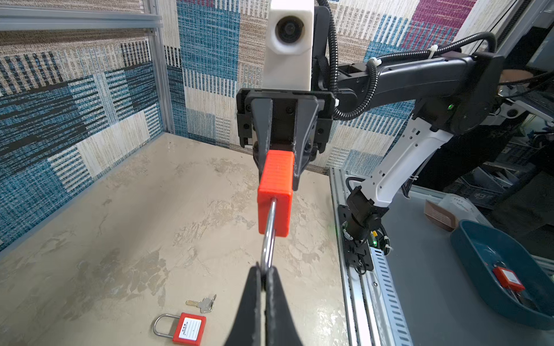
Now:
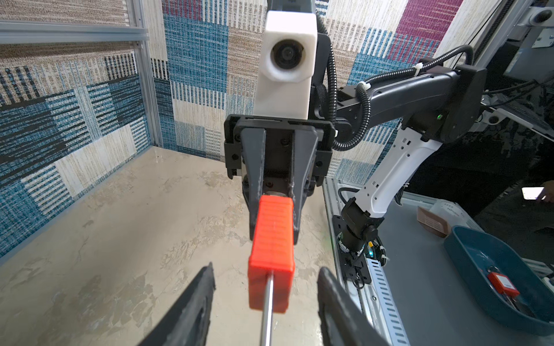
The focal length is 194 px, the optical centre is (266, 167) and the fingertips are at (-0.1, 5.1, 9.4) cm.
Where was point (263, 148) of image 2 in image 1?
[270, 114]
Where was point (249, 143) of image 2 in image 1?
[258, 111]
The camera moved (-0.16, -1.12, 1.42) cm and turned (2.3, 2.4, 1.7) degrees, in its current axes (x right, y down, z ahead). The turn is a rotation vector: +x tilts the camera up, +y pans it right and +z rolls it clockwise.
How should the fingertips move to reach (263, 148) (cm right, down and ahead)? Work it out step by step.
In image 1: (270, 114)
Lens distortion: small, but non-square pixels can throw off triangulation
Depth ≈ 15.0 cm
Right of the camera = (x - centre x) * depth / focal length = (263 - 266) * 15.0 / 194 = -0.2 cm
Down from the camera = (y - centre y) * depth / focal length = (148 - 167) * 15.0 / 194 = -1.5 cm
Offset = (right, down, depth) - fingertips = (-0.2, -1.5, 15.0) - (-0.1, 5.1, 9.4) = (-0.1, -6.6, 5.6) cm
If I closed now, would that point be between the fingertips? no
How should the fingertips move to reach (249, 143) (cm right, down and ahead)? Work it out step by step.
In image 1: (258, 111)
Lens distortion: small, but non-square pixels can throw off triangulation
Depth ≈ 15.2 cm
Right of the camera ≈ -1.3 cm
Down from the camera ≈ -1.7 cm
Offset = (right, down, depth) - fingertips = (-1.3, -1.7, 15.2) - (-0.1, 5.1, 9.4) = (-1.2, -6.8, 5.8) cm
If I closed now, would that point be between the fingertips? no
